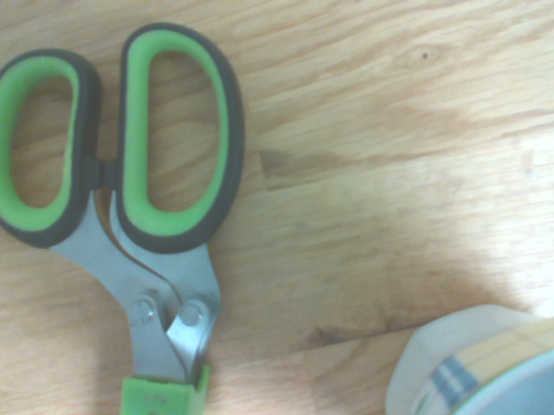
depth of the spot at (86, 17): 15.6 centimetres
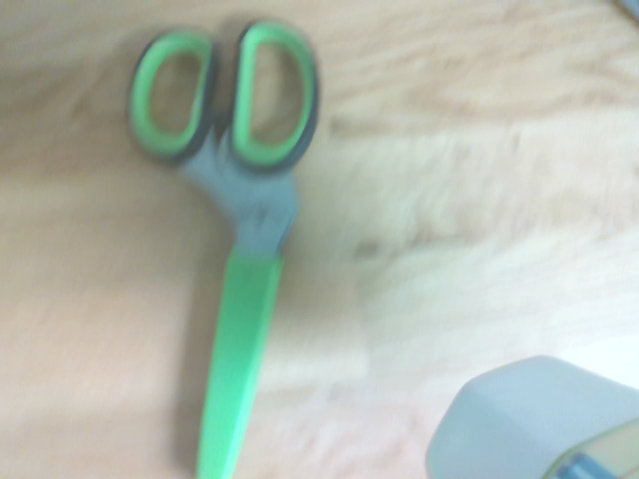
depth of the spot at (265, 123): 25.1 centimetres
